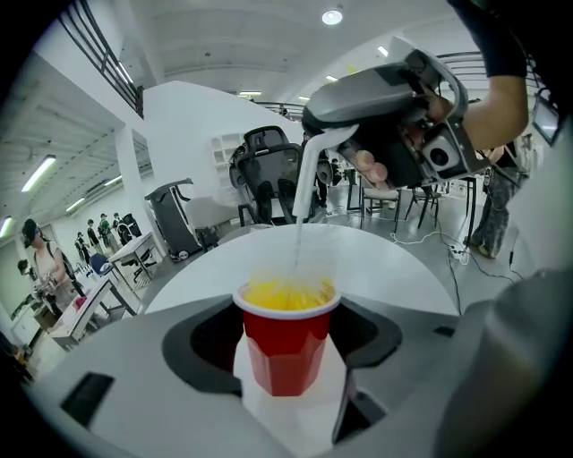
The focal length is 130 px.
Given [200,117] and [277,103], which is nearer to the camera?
[200,117]

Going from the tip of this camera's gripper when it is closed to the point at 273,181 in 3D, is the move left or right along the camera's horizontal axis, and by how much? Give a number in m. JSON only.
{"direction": "left", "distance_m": 0.109}

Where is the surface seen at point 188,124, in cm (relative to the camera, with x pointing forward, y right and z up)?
(204.1, -205.6, 218.6)

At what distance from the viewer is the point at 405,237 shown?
126.0 cm

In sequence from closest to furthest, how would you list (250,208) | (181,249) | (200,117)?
(250,208) < (181,249) < (200,117)

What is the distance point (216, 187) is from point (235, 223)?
901 mm

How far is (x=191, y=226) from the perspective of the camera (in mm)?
780

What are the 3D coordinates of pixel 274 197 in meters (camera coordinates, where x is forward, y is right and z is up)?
(1.059, -0.095, 0.250)

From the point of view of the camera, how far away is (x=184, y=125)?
201.0cm

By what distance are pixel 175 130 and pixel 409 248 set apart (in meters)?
4.304

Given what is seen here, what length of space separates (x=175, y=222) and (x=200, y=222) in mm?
1076

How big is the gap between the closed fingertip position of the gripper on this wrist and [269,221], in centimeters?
106.2

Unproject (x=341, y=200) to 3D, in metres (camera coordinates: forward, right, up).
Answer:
(2.853, 1.231, 0.618)

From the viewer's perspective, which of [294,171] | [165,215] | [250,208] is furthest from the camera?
[165,215]

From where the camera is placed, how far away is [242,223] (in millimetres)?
1190

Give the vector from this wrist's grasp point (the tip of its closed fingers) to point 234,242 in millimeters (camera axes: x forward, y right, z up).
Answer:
(253, -154, 13)

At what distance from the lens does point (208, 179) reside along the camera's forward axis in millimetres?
2543

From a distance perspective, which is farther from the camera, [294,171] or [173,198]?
[173,198]

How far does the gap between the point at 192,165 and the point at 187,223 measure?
152.3 centimetres

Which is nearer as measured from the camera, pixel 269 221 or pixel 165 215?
pixel 269 221

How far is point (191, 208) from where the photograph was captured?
2.902 ft

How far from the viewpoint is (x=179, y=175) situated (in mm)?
2266

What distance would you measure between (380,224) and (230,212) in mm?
1874

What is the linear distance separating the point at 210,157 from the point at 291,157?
8.100 ft

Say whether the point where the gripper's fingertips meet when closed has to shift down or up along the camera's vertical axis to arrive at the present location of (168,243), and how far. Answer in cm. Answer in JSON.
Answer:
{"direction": "down", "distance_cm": 16.2}

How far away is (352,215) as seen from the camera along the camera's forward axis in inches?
81.58

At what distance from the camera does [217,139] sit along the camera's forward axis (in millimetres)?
2351
